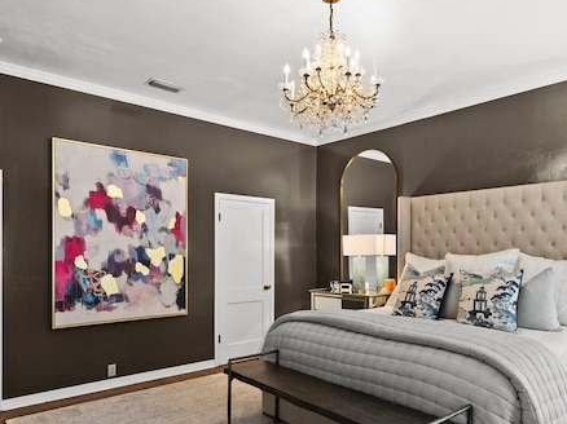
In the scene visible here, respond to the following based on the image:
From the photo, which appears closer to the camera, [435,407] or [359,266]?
[435,407]

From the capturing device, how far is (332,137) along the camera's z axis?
6.02 m

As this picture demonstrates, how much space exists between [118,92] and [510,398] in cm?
421

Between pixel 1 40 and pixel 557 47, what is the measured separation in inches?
162

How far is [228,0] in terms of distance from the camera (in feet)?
9.60

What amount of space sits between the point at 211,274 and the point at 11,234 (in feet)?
6.46

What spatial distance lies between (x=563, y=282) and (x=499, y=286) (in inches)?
24.3

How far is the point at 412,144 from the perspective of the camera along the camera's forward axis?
5.06 metres

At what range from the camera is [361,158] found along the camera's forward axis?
571cm

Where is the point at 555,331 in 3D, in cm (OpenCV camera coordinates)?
(187, 82, 292)

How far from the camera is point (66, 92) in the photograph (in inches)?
170

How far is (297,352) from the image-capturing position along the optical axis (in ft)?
10.2

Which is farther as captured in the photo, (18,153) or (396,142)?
(396,142)

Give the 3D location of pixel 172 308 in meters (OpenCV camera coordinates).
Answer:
(-1.16, 1.03, 4.75)

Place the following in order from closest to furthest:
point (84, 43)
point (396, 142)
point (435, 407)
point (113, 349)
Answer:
1. point (435, 407)
2. point (84, 43)
3. point (113, 349)
4. point (396, 142)

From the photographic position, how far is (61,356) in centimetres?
409

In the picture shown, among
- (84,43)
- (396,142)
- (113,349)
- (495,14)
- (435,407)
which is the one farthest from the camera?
(396,142)

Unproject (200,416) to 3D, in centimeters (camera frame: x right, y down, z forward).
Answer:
(-66, 162, 347)

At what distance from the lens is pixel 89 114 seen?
14.5ft

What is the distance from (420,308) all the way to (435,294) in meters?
0.17

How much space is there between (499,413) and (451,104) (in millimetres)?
3438

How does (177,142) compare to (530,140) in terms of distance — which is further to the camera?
(177,142)

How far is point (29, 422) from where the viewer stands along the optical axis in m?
3.47
